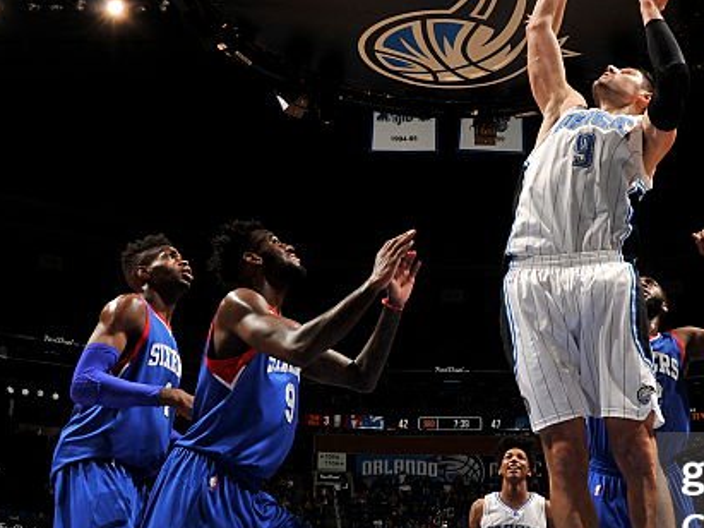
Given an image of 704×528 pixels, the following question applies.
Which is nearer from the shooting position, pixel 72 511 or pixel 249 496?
pixel 249 496

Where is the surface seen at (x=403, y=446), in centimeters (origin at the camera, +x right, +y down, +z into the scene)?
(125, 440, 2950)

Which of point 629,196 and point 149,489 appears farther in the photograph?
point 149,489

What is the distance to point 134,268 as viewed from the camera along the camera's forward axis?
194 inches

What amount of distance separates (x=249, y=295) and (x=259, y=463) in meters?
0.53

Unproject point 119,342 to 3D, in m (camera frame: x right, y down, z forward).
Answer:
(-0.83, 0.28, 4.55)

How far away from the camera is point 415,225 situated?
25281 millimetres

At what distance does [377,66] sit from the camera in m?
8.91

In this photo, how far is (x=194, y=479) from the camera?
3854mm

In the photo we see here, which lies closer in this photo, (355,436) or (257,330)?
(257,330)

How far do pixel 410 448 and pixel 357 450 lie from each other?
4.19 ft

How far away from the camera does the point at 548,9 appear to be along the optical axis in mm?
3762

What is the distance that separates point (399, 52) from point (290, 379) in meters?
5.12

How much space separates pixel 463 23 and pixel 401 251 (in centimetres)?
531

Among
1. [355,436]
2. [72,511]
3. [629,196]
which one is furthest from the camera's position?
[355,436]

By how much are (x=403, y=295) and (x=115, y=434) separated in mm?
1908

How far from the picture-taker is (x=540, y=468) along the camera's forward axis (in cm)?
2603

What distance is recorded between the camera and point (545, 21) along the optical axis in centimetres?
375

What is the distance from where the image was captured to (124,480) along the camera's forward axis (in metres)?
4.86

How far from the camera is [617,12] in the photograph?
854 centimetres

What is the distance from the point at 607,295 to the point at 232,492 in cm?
135

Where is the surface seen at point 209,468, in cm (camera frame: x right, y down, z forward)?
(-44, 64, 387)

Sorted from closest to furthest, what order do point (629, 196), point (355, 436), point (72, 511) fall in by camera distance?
1. point (629, 196)
2. point (72, 511)
3. point (355, 436)
